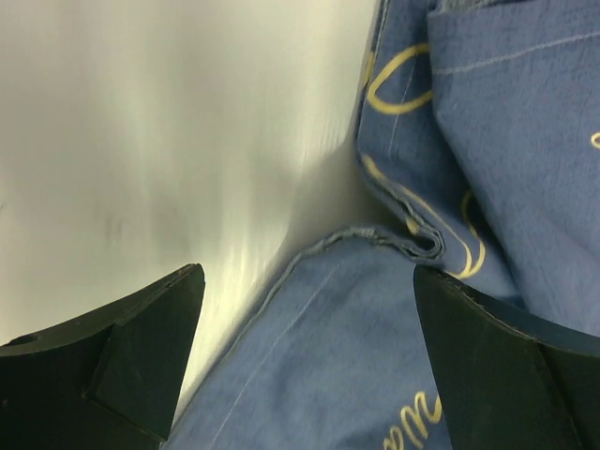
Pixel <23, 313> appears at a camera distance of 14.0 centimetres.
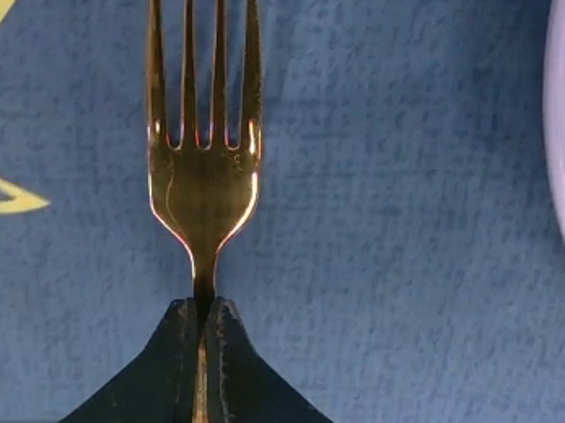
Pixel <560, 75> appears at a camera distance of 11.6 centimetres.
